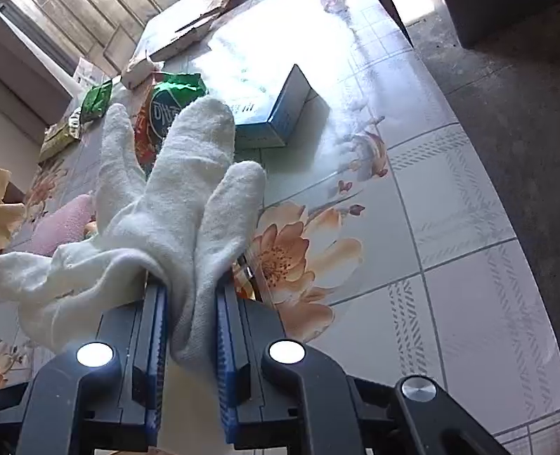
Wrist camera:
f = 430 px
Question: Is the spot at column 416, row 223 nearer to the camera than the spot at column 523, row 78, or the other way round? Return JSON.
Answer: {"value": "spot at column 416, row 223"}

Question: I need to know which is nearer the camera, the white glove @ column 177, row 209 or the blue box @ column 279, row 114. Return JSON.
Answer: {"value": "white glove"}

Question: farther from camera: the spot at column 24, row 376 than the spot at column 356, row 311? Return JSON.
Answer: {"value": true}

